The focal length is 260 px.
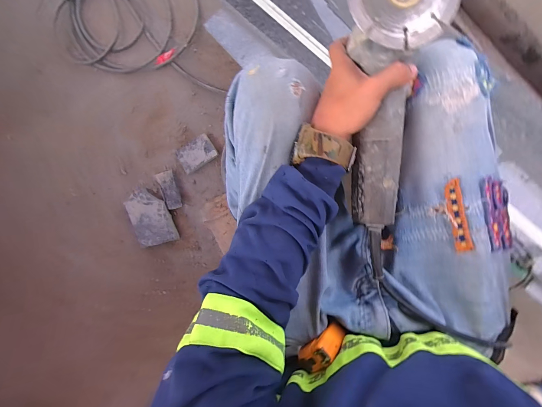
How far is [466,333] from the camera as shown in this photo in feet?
1.028

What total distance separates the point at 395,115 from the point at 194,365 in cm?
30.7

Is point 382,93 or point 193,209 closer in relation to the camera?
point 382,93

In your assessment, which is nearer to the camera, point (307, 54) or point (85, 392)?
point (307, 54)

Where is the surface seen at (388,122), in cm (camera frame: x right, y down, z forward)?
(12.6, -8.7, 28.3)

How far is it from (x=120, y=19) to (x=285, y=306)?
0.977 metres

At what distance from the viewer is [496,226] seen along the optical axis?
31.5 cm

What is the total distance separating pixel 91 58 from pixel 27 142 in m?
0.311

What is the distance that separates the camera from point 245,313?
0.250m

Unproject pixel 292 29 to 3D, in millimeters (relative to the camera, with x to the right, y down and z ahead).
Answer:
(47, -382, 579)

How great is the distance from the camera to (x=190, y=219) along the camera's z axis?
0.814m

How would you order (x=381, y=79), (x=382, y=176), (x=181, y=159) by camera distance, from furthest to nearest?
1. (x=181, y=159)
2. (x=382, y=176)
3. (x=381, y=79)

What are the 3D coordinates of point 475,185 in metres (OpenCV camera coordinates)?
(0.236, -0.021, 0.305)

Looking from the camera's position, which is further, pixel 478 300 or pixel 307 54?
pixel 307 54

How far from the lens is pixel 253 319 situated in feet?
0.845

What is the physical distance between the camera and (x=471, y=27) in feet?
2.429

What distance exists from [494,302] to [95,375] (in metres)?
1.519

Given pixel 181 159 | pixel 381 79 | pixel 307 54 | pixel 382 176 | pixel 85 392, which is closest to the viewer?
pixel 381 79

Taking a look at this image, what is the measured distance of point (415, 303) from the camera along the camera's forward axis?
0.313 meters

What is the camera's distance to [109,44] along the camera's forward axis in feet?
2.639

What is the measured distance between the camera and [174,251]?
812mm

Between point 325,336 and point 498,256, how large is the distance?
0.232 meters

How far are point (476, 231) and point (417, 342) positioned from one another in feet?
0.473
